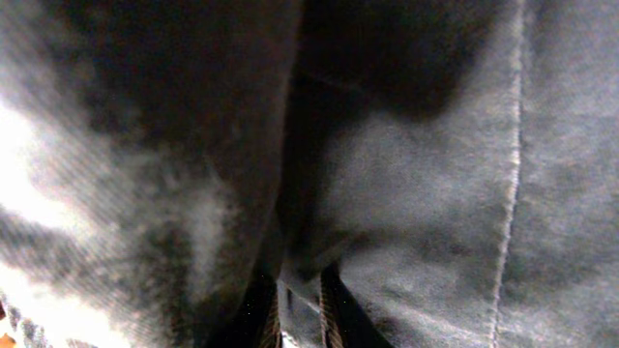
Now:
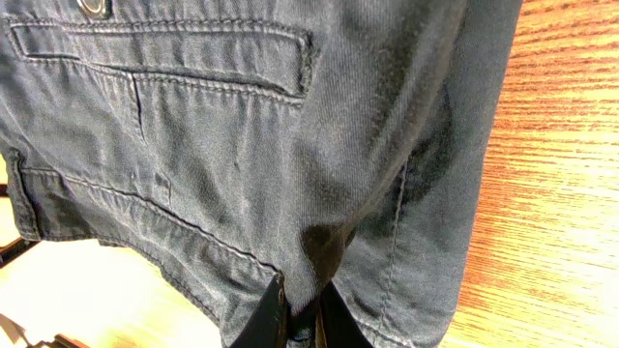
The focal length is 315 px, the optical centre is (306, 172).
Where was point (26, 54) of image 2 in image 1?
out of view
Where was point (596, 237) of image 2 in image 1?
out of view
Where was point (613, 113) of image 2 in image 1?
out of view
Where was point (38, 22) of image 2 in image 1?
out of view
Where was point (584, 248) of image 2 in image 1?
out of view
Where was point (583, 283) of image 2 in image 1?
out of view
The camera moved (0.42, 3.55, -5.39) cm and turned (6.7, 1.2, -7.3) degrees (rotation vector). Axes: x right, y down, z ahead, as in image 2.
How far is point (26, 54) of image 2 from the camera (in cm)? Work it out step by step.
Match in image 1: out of view, so can't triangulate
Depth by eye ≈ 18.7 cm
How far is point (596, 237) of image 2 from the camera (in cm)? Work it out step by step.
Match in image 1: out of view, so can't triangulate
Depth by eye ≈ 9.8 cm
